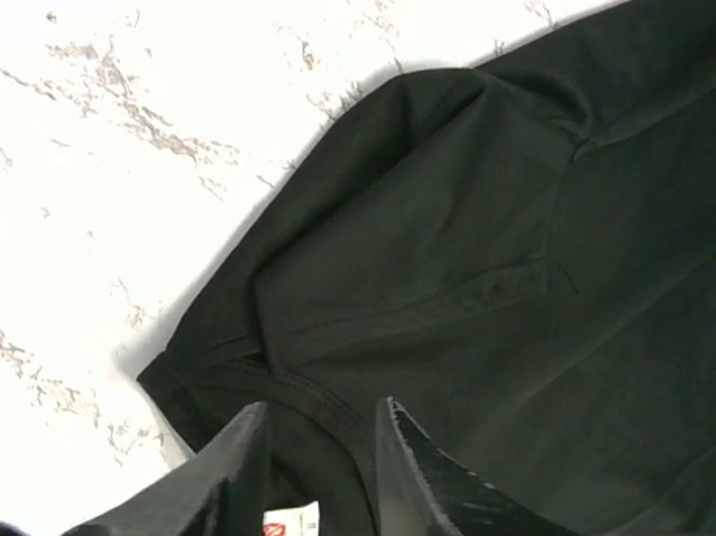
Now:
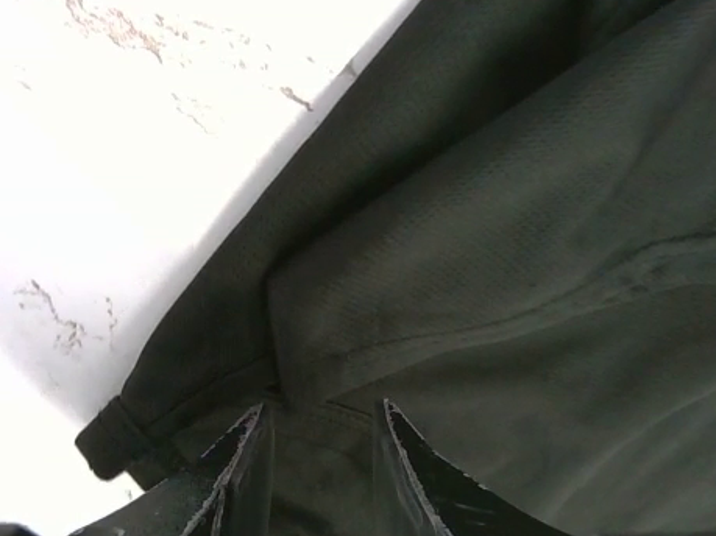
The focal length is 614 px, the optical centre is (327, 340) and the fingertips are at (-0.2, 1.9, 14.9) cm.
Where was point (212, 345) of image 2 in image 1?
[219, 323]
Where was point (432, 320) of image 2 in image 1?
[352, 308]
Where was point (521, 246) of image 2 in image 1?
[399, 262]
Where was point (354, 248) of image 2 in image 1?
[301, 259]
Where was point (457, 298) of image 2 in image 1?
[366, 292]
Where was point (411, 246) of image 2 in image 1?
[333, 258]
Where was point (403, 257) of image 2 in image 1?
[329, 266]
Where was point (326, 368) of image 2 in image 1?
[292, 342]
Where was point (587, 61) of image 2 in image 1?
[410, 155]
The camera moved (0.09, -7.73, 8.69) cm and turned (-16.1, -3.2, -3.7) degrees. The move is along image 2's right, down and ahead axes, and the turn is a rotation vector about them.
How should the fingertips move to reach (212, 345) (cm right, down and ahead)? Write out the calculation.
In image 1: (219, 323)
Lens distortion: small
Without the rotation = (219, 323) rotated by (16.1, 3.2, 3.7) degrees = (257, 139)
Shift in y = 139 - 345 = -206 px
Pixels from centre = 139 - 340 = -201 px
Depth = (focal length * move down - pixels from centre * move ahead) / shift = (614 * (-7.73) - (-201) * 8.69) / (-206) = (-4746.22 - (-1746.69)) / (-206) = -2999.53 / (-206) = 14.6 cm
Right of the camera = (x - centre x) * depth / focal length = (212 - 327) * 14.6 / 614 = -2.7 cm
Down from the camera = (y - centre y) * depth / focal length = (345 - 340) * 14.6 / 614 = 0.1 cm
From the fingertips = (right, down, depth) - fingertips = (-2.7, 0.1, 14.6) - (-0.2, 1.9, 14.9) = (-2.5, -1.8, -0.3) cm
Would closing now pinch that exact spot? maybe
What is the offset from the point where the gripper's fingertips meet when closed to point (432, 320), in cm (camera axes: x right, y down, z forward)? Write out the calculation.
In image 1: (352, 308)
Lens distortion: small
Without the rotation = (352, 308) rotated by (16.1, 3.2, 3.7) degrees = (397, 130)
Shift in y = 130 - 320 = -190 px
Pixels from centre = 130 - 340 = -210 px
Depth = (focal length * move down - pixels from centre * move ahead) / shift = (614 * (-7.73) - (-210) * 8.69) / (-190) = (-4746.22 - (-1824.9)) / (-190) = -2921.32 / (-190) = 15.4 cm
Right of the camera = (x - centre x) * depth / focal length = (432 - 327) * 15.4 / 614 = 2.6 cm
Down from the camera = (y - centre y) * depth / focal length = (320 - 340) * 15.4 / 614 = -0.5 cm
From the fingertips = (right, down, depth) - fingertips = (2.6, -0.5, 15.4) - (-0.2, 1.9, 14.9) = (2.8, -2.4, 0.5) cm
Would closing now pinch that exact spot? no
